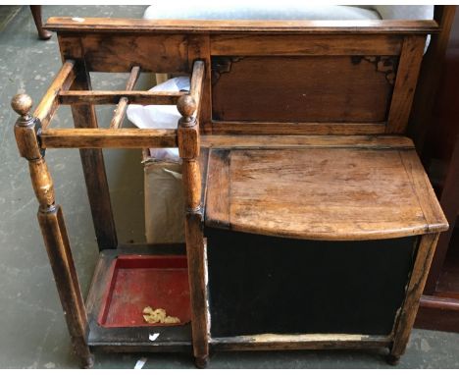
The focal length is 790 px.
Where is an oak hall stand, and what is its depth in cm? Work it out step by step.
Location: (253, 180)
Edges: (12, 103), (435, 239)
Span in the image = sqrt((435 - 12)^2 + (239 - 103)^2) = 444 px
Physical span: about 103.1 cm
Distance = focal length * physical span / span in the image = 790 * 103.1 / 444 = 183.4 cm
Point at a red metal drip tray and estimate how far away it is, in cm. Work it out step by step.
Location: (145, 290)
Edges: (101, 304), (187, 276)
Span in the image = sqrt((187 - 101)^2 + (304 - 276)^2) = 90 px
Physical span: about 24.4 cm
Distance = focal length * physical span / span in the image = 790 * 24.4 / 90 = 214.2 cm
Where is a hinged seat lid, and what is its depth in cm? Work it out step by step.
Location: (321, 192)
Edges: (207, 187), (434, 196)
Span in the image = sqrt((434 - 207)^2 + (196 - 187)^2) = 227 px
Physical span: about 51.1 cm
Distance = focal length * physical span / span in the image = 790 * 51.1 / 227 = 177.8 cm
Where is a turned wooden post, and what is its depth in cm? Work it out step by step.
Location: (52, 228)
Edges: (19, 94), (87, 365)
Span in the image = sqrt((87 - 19)^2 + (365 - 94)^2) = 279 px
Physical span: about 59.7 cm
Distance = focal length * physical span / span in the image = 790 * 59.7 / 279 = 169.0 cm
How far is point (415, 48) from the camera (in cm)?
182.1
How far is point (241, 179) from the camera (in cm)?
182.4
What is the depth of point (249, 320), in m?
1.902
